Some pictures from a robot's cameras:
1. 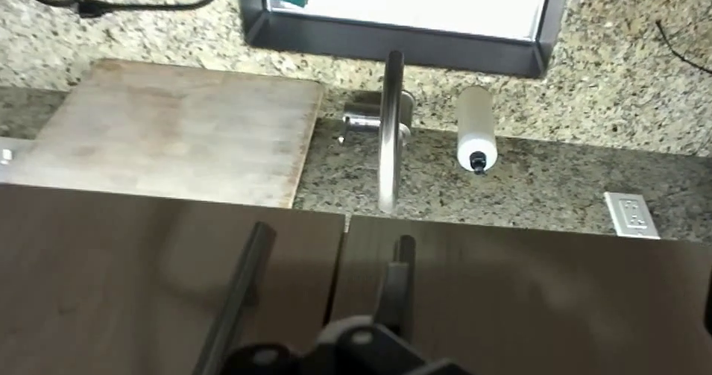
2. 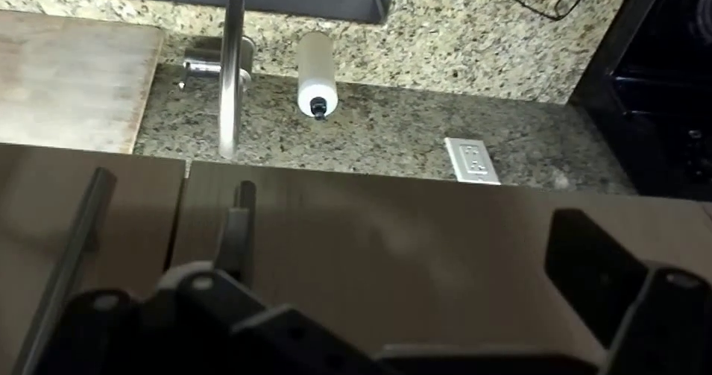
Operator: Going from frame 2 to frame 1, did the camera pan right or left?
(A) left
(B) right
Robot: A
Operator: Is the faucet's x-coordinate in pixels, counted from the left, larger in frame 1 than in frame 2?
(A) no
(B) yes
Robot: B
